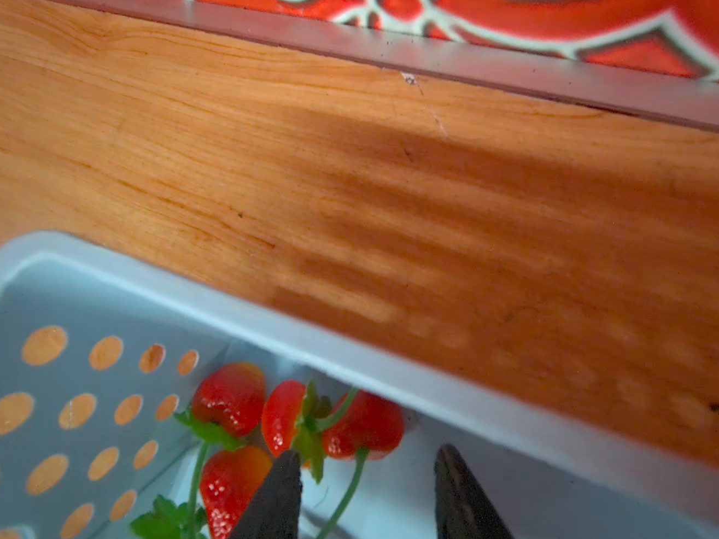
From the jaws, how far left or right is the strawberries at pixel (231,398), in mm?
Roughly 49 millimetres left for the strawberries at pixel (231,398).
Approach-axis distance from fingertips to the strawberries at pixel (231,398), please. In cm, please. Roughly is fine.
Roughly 3 centimetres ahead of the tips.
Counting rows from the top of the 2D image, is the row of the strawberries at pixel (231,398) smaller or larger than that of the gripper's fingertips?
The row number is smaller for the strawberries at pixel (231,398).
